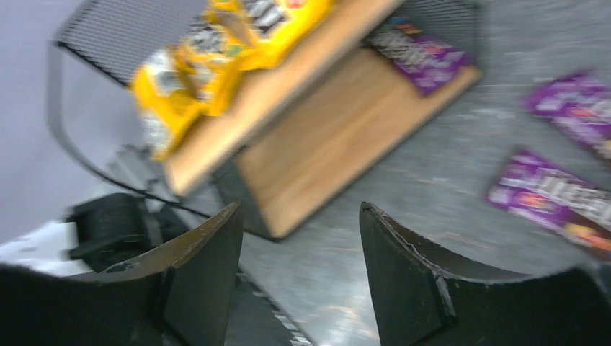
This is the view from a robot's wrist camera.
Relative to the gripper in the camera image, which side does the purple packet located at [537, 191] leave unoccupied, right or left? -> left
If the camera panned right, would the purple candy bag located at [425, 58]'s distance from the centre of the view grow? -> no
